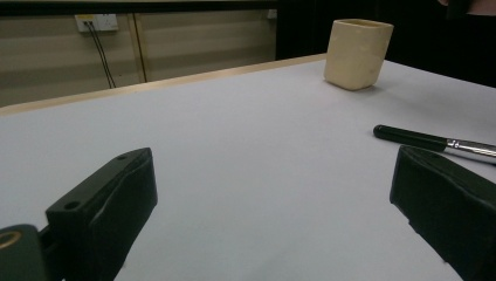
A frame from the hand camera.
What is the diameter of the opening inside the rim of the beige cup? Roughly 8.2 centimeters.
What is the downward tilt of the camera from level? Roughly 32 deg.
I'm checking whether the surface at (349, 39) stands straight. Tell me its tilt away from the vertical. Roughly 0 deg.
